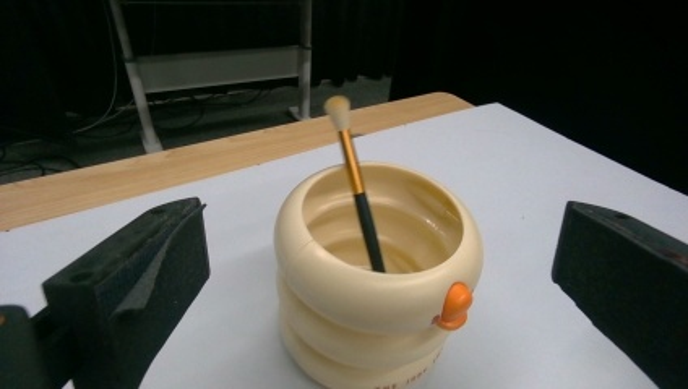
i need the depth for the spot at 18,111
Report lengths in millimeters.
1166

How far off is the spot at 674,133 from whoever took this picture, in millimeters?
806

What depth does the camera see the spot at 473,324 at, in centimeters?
23.6

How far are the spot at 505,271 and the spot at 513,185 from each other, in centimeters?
12.6

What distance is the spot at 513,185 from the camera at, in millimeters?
366

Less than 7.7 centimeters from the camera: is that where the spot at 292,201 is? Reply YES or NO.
NO

